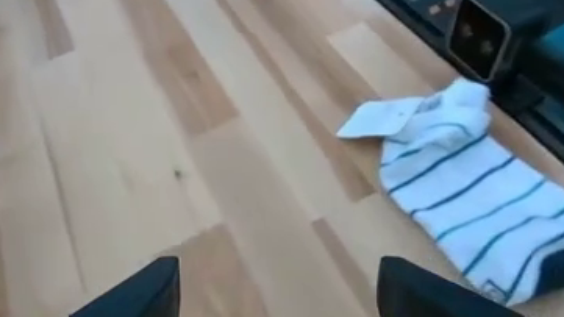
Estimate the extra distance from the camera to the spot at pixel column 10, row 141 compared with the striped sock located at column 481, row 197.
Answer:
8.0 centimeters.
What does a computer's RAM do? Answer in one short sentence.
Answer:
RAM temporarily holds the data and programs that a computer is using so it can reach them quickly.
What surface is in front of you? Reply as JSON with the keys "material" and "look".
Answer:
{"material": "wood or wood-look", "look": "light and darker brown strips"}
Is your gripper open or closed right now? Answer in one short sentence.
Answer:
My gripper is open, with a wide gap between its two fingers.
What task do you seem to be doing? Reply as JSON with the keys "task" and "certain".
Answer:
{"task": "possibly picking up or handling a striped sock", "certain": false}
